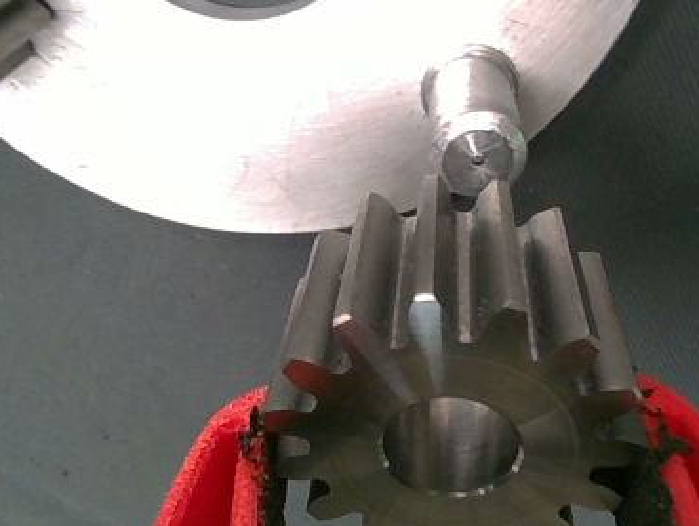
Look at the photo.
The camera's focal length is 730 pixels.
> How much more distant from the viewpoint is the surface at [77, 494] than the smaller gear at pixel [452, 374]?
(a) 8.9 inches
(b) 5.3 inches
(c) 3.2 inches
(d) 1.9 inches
(b) 5.3 inches
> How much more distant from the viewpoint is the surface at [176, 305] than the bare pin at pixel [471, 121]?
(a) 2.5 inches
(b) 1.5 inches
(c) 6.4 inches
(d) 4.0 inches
(a) 2.5 inches
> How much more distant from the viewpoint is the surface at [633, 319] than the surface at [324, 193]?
0.9 inches
